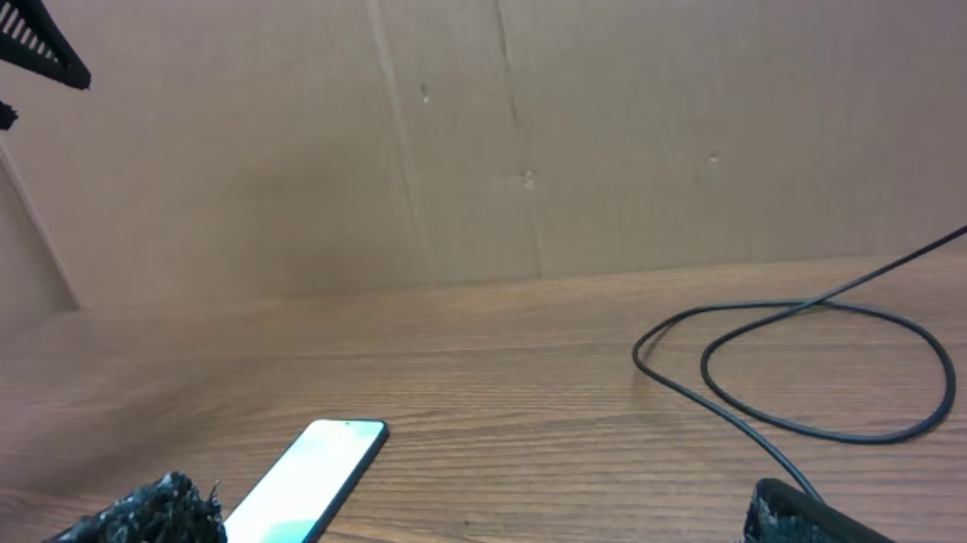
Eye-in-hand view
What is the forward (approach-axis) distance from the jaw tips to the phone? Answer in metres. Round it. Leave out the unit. 0.19
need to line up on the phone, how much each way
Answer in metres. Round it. 0.14 left, 0.21 down
